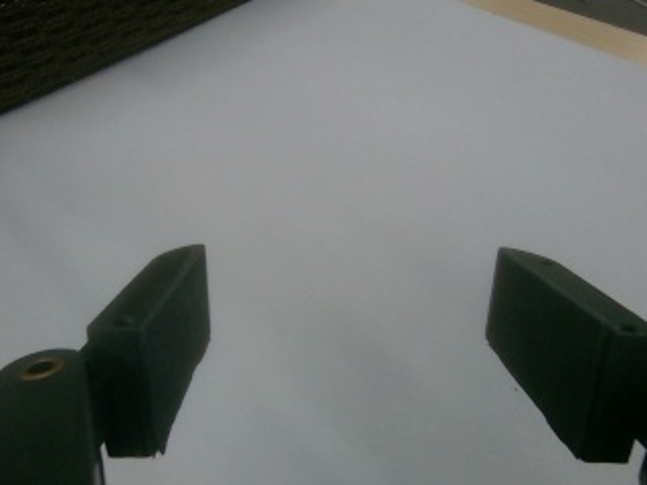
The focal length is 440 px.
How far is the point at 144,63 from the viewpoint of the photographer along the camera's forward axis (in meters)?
0.377

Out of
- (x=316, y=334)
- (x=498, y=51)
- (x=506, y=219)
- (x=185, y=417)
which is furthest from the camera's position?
(x=498, y=51)

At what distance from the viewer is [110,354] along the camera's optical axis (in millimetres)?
66

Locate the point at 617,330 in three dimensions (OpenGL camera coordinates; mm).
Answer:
(45, -13, -68)

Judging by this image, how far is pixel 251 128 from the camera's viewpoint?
12.68 inches

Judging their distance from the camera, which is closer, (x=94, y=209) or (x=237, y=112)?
(x=94, y=209)

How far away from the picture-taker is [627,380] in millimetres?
69

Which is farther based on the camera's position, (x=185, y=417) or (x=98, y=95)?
(x=98, y=95)

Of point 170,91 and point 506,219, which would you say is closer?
point 506,219

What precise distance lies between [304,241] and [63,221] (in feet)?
0.498

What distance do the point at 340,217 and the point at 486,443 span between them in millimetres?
142

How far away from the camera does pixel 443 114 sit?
329 mm

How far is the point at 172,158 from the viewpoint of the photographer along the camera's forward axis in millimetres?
303

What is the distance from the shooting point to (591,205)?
273 mm

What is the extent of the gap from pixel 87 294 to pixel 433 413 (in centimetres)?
18.9

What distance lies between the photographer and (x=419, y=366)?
0.213 m

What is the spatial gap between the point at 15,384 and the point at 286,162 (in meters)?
0.251

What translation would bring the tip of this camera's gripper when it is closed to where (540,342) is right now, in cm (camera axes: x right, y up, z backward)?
(3.6, -1.2, 2.9)

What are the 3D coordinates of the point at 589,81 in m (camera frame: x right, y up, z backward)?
(0.210, 0.127, -0.353)

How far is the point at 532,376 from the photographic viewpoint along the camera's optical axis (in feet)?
0.280

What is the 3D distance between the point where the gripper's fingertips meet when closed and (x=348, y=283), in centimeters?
13.0

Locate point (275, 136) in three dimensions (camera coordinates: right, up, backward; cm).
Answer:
(-3.4, 7.6, -31.6)

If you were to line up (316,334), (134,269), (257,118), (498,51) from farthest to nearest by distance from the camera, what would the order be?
(498,51) > (257,118) > (134,269) > (316,334)

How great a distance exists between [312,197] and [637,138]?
23.2cm

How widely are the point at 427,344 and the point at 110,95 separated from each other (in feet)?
1.014

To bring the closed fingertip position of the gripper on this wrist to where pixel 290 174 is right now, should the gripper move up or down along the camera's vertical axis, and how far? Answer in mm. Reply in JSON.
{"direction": "up", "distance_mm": 51}

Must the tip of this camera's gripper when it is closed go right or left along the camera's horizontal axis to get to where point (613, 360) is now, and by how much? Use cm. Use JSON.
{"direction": "right", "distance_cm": 4.0}
